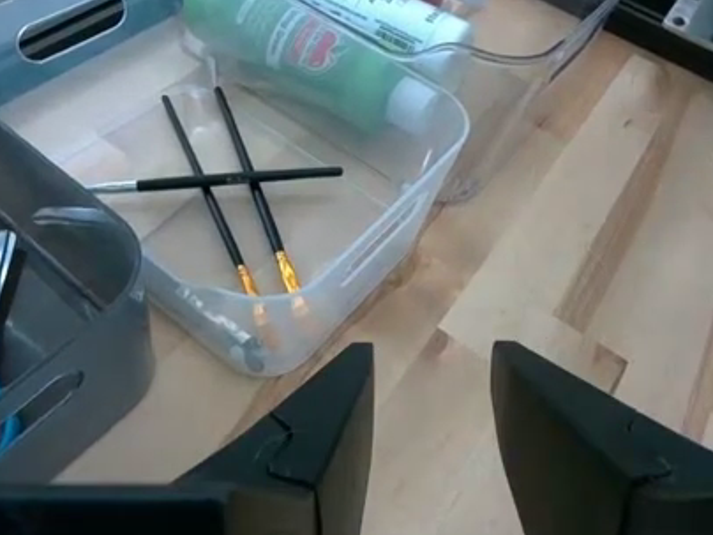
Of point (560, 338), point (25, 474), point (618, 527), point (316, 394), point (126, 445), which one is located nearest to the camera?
point (618, 527)

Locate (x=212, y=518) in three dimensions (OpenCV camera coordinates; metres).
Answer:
(-0.009, 0.015, 0.035)

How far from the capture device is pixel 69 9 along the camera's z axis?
0.325 m

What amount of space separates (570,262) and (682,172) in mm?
126

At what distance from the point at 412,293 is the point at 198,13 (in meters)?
0.210

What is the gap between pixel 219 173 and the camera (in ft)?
1.046

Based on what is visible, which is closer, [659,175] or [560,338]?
[560,338]

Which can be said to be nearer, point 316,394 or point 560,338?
point 316,394

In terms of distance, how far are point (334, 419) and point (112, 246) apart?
6.99 inches

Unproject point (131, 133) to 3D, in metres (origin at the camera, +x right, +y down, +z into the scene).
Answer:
(-0.128, -0.077, 0.331)

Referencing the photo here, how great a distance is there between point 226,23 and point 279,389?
215mm

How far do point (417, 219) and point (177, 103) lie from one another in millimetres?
174

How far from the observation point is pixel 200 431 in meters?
0.238

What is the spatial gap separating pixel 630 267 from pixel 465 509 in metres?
0.172

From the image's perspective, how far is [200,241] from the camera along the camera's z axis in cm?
29.4

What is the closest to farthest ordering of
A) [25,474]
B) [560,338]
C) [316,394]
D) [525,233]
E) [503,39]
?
[316,394]
[25,474]
[560,338]
[525,233]
[503,39]

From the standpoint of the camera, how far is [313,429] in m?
0.070

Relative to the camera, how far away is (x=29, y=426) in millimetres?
203

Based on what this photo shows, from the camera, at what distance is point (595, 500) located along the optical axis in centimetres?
6.6

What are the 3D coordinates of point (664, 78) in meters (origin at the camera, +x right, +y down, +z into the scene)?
(0.238, -0.146, 0.427)

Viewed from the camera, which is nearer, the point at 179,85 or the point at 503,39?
the point at 179,85

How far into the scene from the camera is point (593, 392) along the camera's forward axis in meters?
0.081

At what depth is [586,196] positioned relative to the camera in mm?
345
